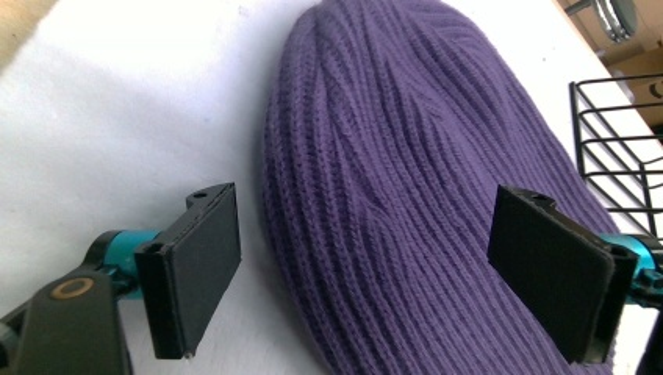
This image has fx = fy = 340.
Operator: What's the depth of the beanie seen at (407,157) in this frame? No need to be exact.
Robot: 12 cm.
